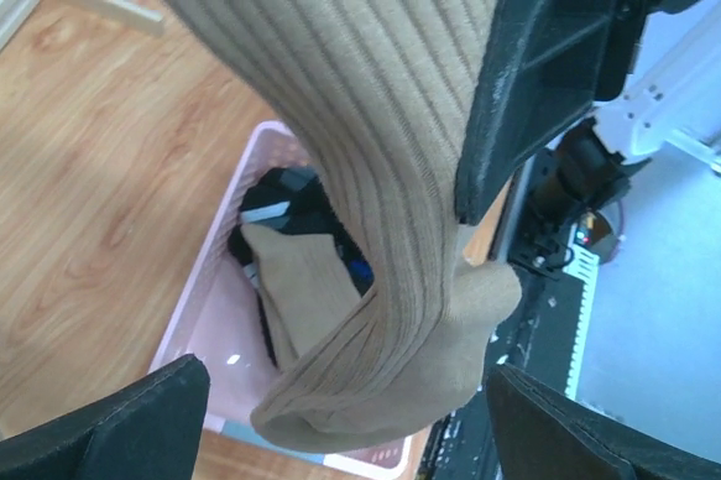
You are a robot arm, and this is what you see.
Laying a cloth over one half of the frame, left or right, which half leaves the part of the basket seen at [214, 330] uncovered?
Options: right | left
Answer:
right
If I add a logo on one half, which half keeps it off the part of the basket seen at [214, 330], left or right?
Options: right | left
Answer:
right
